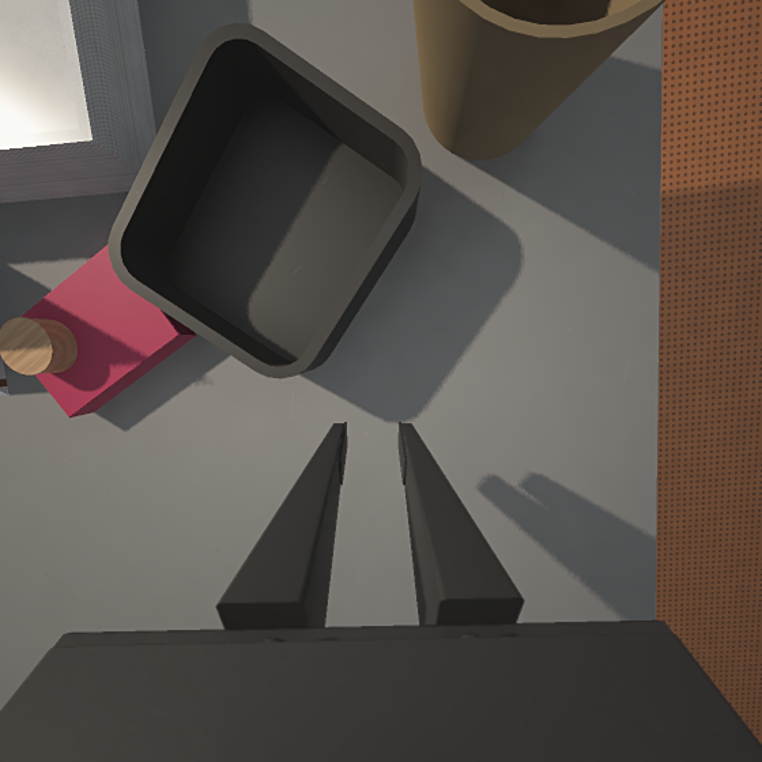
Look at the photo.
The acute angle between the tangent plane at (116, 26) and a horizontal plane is 90 degrees.
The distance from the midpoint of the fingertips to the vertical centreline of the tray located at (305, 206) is 111 mm.
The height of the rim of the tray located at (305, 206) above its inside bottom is 29 mm.
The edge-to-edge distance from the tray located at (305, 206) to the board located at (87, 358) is 5 mm.
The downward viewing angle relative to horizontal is 82 degrees.
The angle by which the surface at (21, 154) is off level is 88 degrees.
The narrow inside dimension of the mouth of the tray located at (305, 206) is 99 mm.
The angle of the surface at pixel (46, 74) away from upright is 90 degrees.
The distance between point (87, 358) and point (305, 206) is 150 mm.
